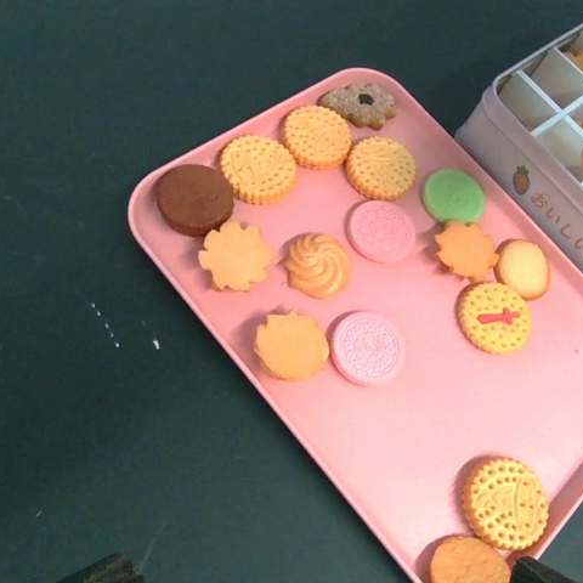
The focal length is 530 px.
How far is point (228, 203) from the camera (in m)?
0.310
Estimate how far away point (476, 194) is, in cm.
36.3
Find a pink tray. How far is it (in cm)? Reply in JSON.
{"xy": [548, 406], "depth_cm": 32.5}
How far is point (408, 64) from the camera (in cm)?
41.0
